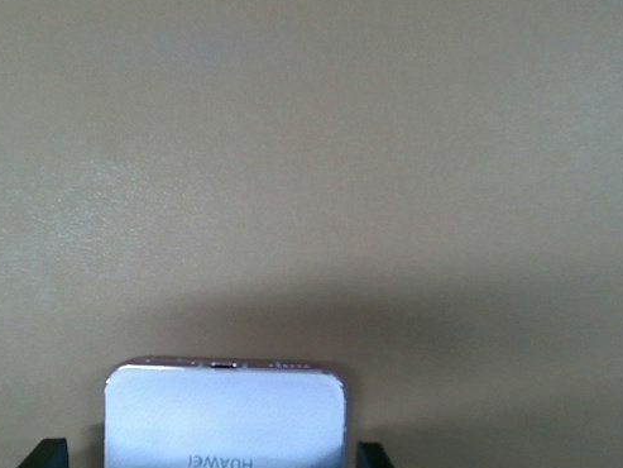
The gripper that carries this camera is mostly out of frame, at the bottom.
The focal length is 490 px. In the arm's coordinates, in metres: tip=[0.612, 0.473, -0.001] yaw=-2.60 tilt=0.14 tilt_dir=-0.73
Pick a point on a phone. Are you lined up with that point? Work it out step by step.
Phone: at (225, 450)
Where the gripper would land: (217, 454)
Gap right in the image: about 0.004 m
Gap up in the image: about 0.005 m
Image right, in the arm's axes = (cos(yaw), sin(yaw)) = (cos(-2.60), sin(-2.60)) = (-0.857, -0.516)
Image up, in the arm's axes = (-sin(yaw), cos(yaw)) = (0.516, -0.857)
Move = gap right * image right + gap up * image up = 0.004 * (-0.857, -0.516) + 0.005 * (0.516, -0.857) = (-0.001, -0.006) m
Target = tip + move = (0.612, 0.473) + (-0.001, -0.006) = (0.611, 0.467) m
Length of the move = sqrt((-0.001)^2 + (-0.006)^2) = 0.006 m
Lined up (within 0.02 m)? 0.006 < 0.02, so yes
